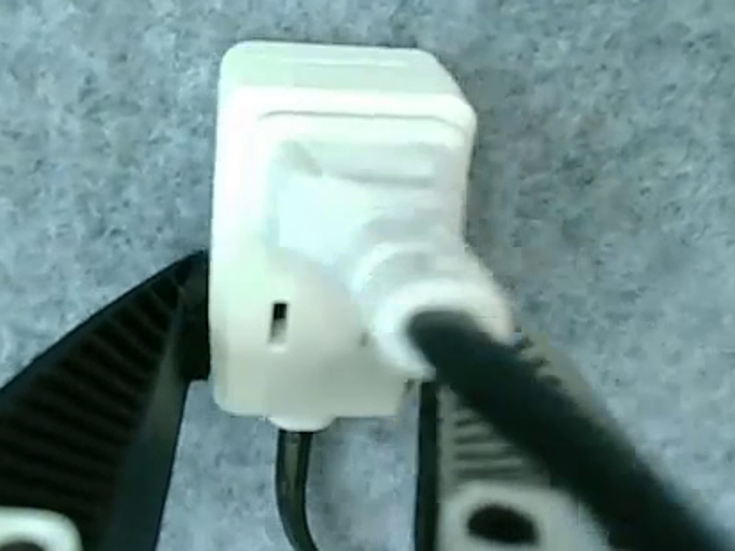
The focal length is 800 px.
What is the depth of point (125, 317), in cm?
10.9
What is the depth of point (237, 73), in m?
0.095
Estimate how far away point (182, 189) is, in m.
0.111
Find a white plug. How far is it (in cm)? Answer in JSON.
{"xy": [346, 143], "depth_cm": 9.1}
